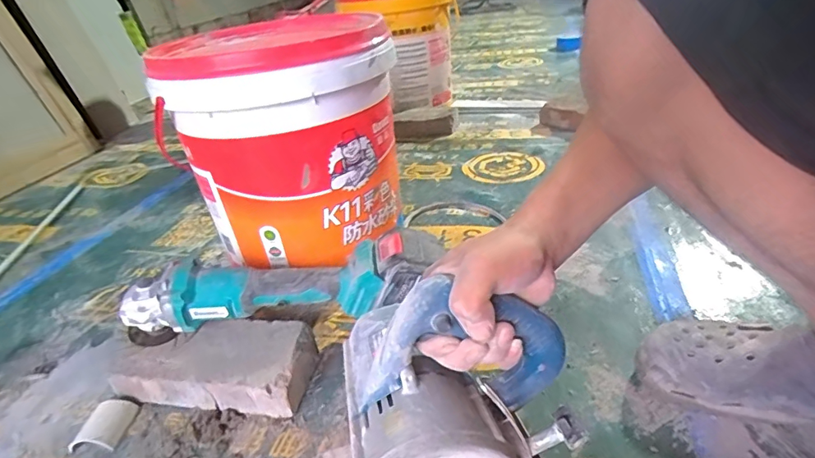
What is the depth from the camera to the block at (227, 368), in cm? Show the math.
Opposite edges: (112, 366), (314, 371)
Actual size across the view ≈ 23.8 cm
Apparent size = √((314 − 112)² + (371 − 366)²) = 202 px
Focal length ≈ 480 px
Depth = focal length × actual size / apparent size = 480 × 23.8 / 202 = 56.6 cm
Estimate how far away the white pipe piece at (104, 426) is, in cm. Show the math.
Opposite edges: (68, 451), (140, 405)
Actual size across the view ≈ 9.4 cm
Apparent size = √((140 − 68)² + (451 − 405)²) = 85 px
Depth = focal length × actual size / apparent size = 480 × 9.4 / 85 = 53.1 cm
